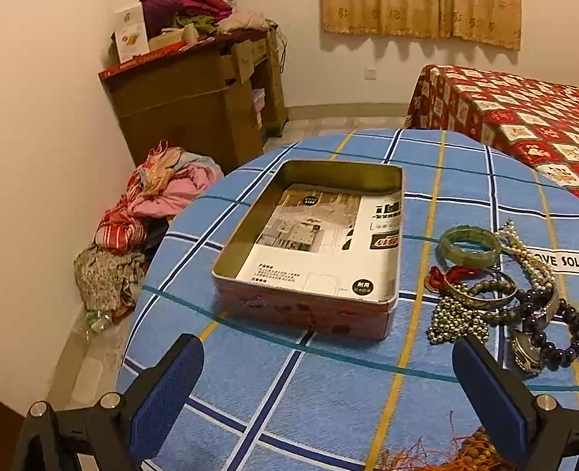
From this vantage point, how far off is the surface at (x=321, y=14)? Give it in inches. Digits only.
Answer: 67.2
What's the camera depth reading for the surface at (x=323, y=442)? Give it in inches. Digits only.
Answer: 6.2
What is the Euclidean distance between the surface at (x=322, y=343) and the surface at (x=93, y=360)? Give it in inches. Digits only.
Answer: 43.1
